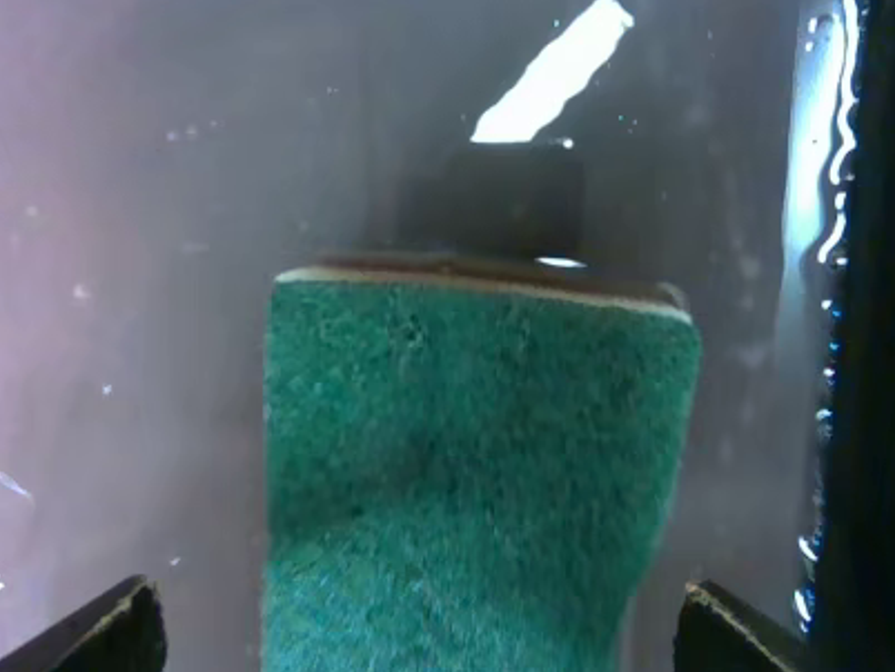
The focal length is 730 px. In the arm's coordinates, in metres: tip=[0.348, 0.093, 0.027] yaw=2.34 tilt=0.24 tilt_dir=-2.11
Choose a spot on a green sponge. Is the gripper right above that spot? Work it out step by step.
Green sponge: at (479, 397)
Where the gripper would land: (416, 608)
Gap right in the image ~ 0.009 m
Gap up in the image ~ 0.029 m
Image right, in the arm's axes = (cos(yaw), sin(yaw)) = (cos(2.34), sin(2.34)) = (-0.696, 0.718)
Image up, in the arm's axes = (-sin(yaw), cos(yaw)) = (-0.718, -0.696)
Move = gap right * image right + gap up * image up = 0.009 * (-0.696, 0.718) + 0.029 * (-0.718, -0.696) = (-0.027, -0.014) m
New position = tip + move = (0.348, 0.093) + (-0.027, -0.014) = (0.321, 0.079) m
Length of the move = sqrt((-0.027)**2 + (-0.014)**2) = 0.030 m
Lined up (within 0.02 m)? 0.030 >= 0.02, so no
